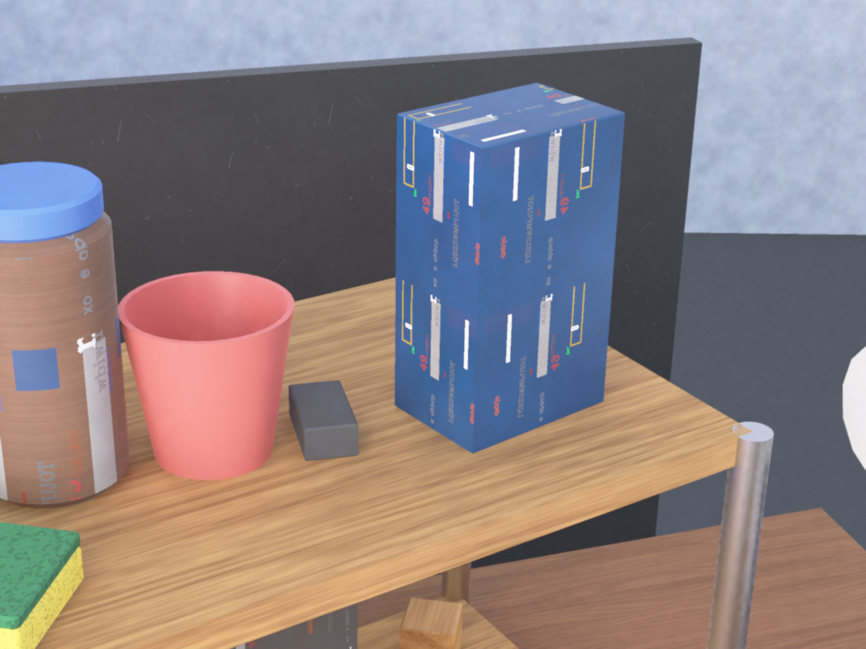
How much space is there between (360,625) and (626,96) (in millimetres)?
547

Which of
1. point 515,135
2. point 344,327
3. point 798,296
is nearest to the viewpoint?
point 515,135

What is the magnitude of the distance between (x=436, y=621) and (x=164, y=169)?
46.4 cm

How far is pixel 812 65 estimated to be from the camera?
367.8 centimetres

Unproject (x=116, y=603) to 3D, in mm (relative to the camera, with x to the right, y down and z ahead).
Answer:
(-132, 117, 634)

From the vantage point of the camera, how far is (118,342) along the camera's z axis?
696mm

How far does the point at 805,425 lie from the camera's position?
2949 millimetres

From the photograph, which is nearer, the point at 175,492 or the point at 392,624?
the point at 175,492

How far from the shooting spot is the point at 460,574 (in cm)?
106.6

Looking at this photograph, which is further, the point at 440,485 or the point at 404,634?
the point at 404,634

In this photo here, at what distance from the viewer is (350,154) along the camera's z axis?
1289 millimetres

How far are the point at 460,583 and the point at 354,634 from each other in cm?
27.8

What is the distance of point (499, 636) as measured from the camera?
1.039 metres

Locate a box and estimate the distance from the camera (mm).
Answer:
[504, 260], 718 mm

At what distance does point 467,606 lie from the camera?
42.09 inches

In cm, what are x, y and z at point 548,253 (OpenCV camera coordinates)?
(5.6, -3.4, 73.5)

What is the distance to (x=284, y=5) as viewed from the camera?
3.600m

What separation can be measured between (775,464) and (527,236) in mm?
2192
